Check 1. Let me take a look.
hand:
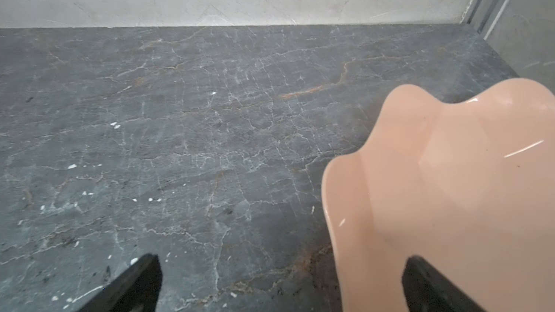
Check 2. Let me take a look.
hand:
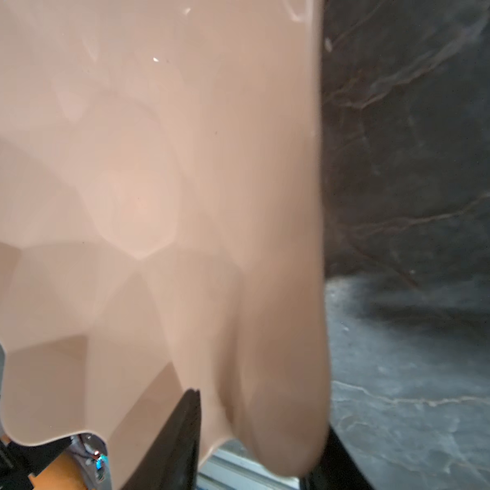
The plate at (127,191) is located 11 cm from the end effector's fingertips.
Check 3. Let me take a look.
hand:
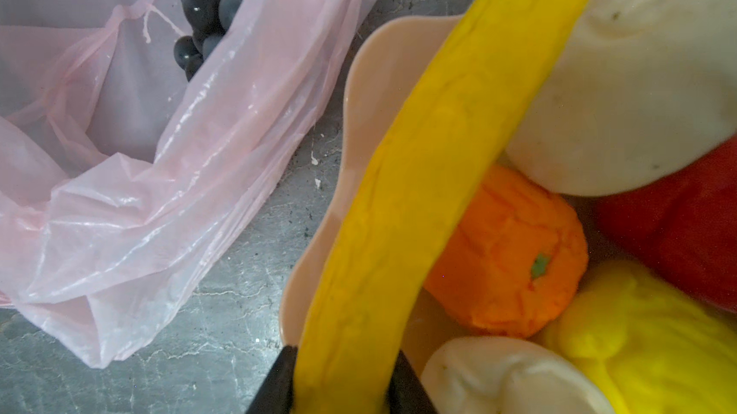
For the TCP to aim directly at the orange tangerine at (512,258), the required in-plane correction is 6 cm right and 2 cm up.
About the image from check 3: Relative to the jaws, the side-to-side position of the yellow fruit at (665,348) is 11 cm right.
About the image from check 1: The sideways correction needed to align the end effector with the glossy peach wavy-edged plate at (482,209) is 15 cm right.
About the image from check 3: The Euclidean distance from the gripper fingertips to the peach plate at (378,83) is 9 cm.
